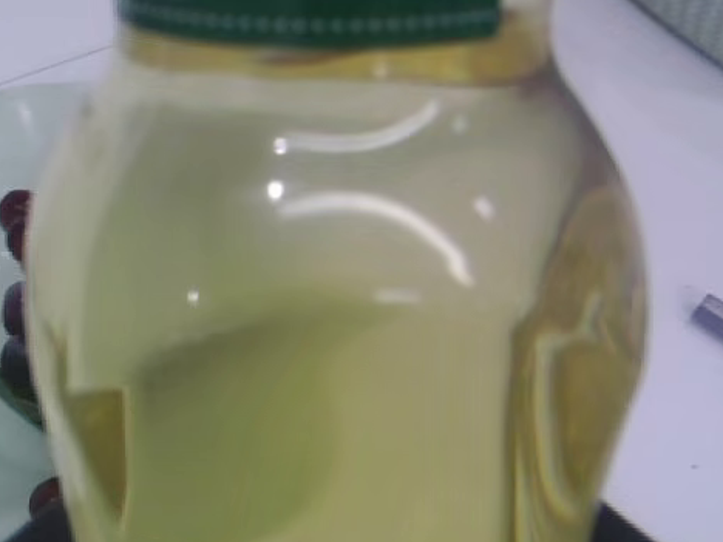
Looking at this photo, what's the depth of pixel (635, 426)?
A) 52.7cm B) 29.7cm
-> B) 29.7cm
Say the depth of pixel (658, 408).
A) 46.8cm B) 72.8cm C) 113.1cm D) 30.1cm
-> D) 30.1cm
please estimate depth for pixel (99, 190)
A) 55.2cm B) 18.6cm C) 10.8cm D) 32.0cm
-> D) 32.0cm
Pixel (515, 128) vs pixel (601, 301): how much deeper into the scene is the first?
A) 9.0cm B) 21.2cm C) 13.8cm D) 5.9cm
-> D) 5.9cm
What depth would a depth sensor at the camera report for pixel (683, 474)?
A) 19.9cm B) 28.8cm C) 41.5cm
-> B) 28.8cm
